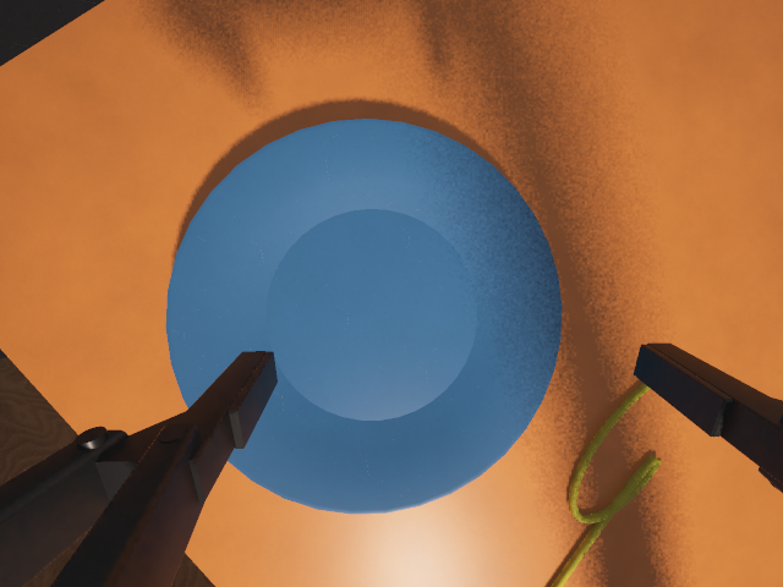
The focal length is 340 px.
Is the plate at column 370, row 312 leftwards compared to the claw? Format: JSON -> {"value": true}
Where is the spot at column 487, row 417 vertically relative to where my hand is pointing, in the wrist camera image? Answer in cm. Format: JSON Count down as positive. -> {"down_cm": 11.0}
pointing line of jaws within 4cm of the spot at column 430, row 142
Format: JSON -> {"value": false}
Shift needed to aim at the spot at column 326, row 509, excluding any forward motion? Answer in cm. Format: JSON Count left and down as positive. -> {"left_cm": 6.1, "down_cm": 15.3}
side-to-side offset of the spot at column 487, row 417 from fingertips
Answer in cm. Format: JSON Positive means left. -> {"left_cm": -5.1}
